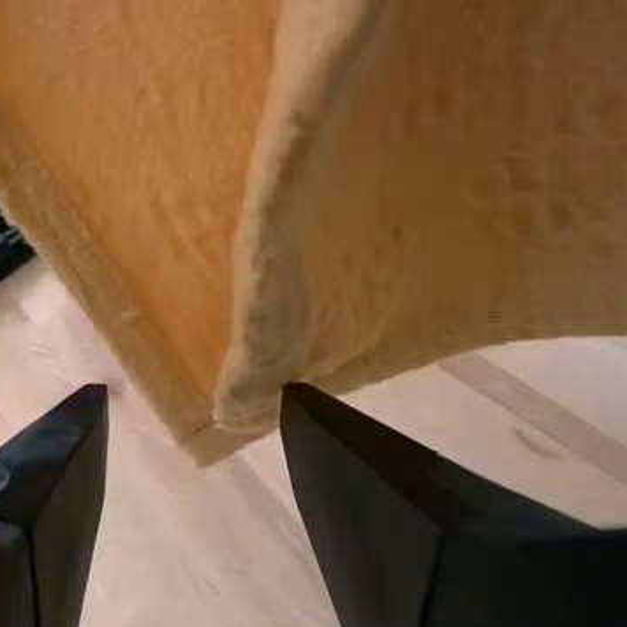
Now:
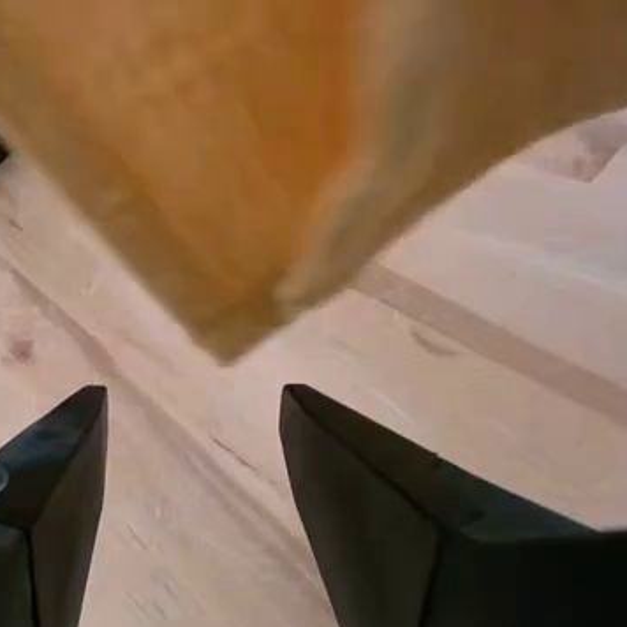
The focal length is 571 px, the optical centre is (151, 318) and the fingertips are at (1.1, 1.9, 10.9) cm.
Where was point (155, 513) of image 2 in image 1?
[233, 566]
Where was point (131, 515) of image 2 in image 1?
[209, 566]
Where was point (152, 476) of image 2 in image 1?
[234, 531]
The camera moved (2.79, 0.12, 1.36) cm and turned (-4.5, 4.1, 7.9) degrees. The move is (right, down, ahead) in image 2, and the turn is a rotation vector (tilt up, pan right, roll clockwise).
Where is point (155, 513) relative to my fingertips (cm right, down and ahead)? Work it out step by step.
Same point in image 1: (233, 566)
Lens distortion: small
Without the rotation = (233, 566) rotated by (4.5, -4.1, -7.9) degrees = (219, 502)
Parallax in x = 219 − 155 = 64 px
Pixels from centre = 219 − 151 = 68 px
Depth = (focal length × move right − pixels from centre × move ahead) / parallax = (571 × 2.79 − 68 × 1.36) / 64 = (1593.09 − 92.48) / 64 = 1500.61 / 64 = 23.4 cm
Right of the camera = (x − centre x) × depth / focal length = (155 − 151) × 23.4 / 571 = 0.2 cm
Down from the camera = (y − centre y) × depth / focal length = (513 − 318) × 23.4 / 571 = 8.0 cm
Offset = (right, down, depth) − fingertips = (0.2, 8.0, 23.4) − (1.1, 1.9, 10.9) = (-0.9, 6.1, 12.5) cm
Would the fingertips close on that exact spot? no
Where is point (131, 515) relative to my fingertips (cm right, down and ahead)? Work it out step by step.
Same point in image 1: (209, 566)
Lens distortion: small
Without the rotation = (209, 566) rotated by (4.5, -4.1, -7.9) degrees = (196, 506)
Parallax in x = 196 − 131 = 65 px
Pixels from centre = 196 − 151 = 45 px
Depth = (focal length × move right − pixels from centre × move ahead) / parallax = (571 × 2.79 − 45 × 1.36) / 65 = (1593.09 − 61.2) / 65 = 1531.89 / 65 = 23.6 cm
Right of the camera = (x − centre x) × depth / focal length = (131 − 151) × 23.6 / 571 = -0.8 cm
Down from the camera = (y − centre y) × depth / focal length = (515 − 318) × 23.6 / 571 = 8.1 cm
Offset = (right, down, depth) − fingertips = (-0.8, 8.1, 23.6) − (1.1, 1.9, 10.9) = (-1.9, 6.2, 12.7) cm
Would the fingertips close on that exact spot? no
